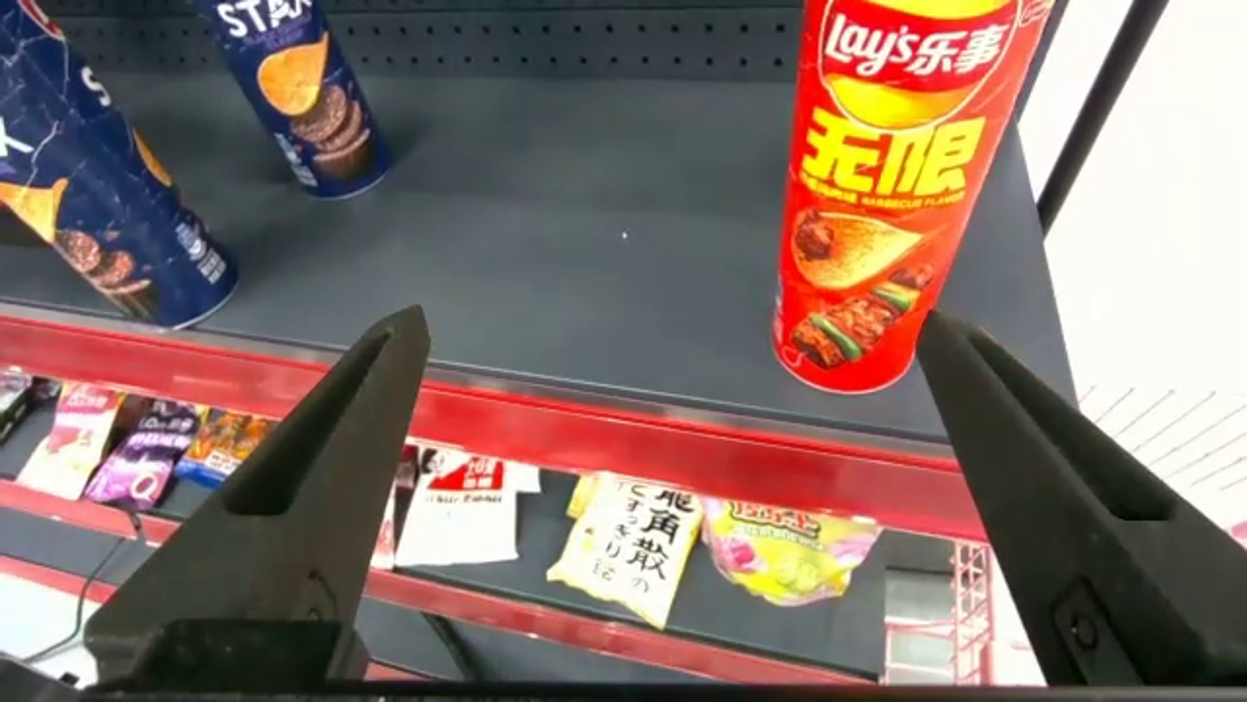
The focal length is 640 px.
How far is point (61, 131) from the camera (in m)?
0.268
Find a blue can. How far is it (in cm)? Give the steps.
Pixel: (88, 192)
Opposite edges: (22, 218), (135, 134)
Span in the image = √((135 − 22)² + (218 − 134)²) = 141 px
True span ≈ 6.1 cm
Depth = focal length × true span / span in the image = 640 × 6.1 / 141 = 27.7 cm
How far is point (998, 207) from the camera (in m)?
0.355
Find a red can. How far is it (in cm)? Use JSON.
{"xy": [916, 65], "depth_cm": 17.0}
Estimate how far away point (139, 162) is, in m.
0.303
